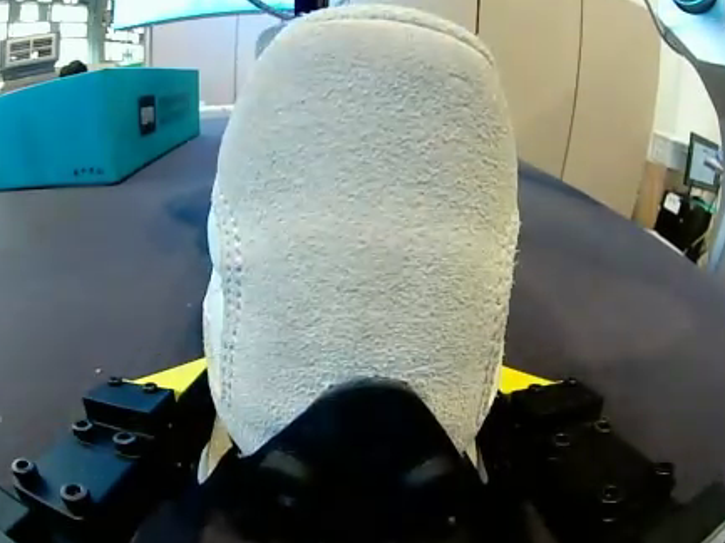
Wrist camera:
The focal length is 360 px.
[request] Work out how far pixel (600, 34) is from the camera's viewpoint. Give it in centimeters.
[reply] ~166.9cm
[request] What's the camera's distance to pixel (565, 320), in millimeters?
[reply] ~185mm
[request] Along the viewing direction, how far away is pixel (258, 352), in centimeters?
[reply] ~6.2cm
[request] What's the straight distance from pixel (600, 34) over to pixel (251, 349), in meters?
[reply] ~2.887m
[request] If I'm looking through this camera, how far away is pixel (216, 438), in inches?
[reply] ~3.3in
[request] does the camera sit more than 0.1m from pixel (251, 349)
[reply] no
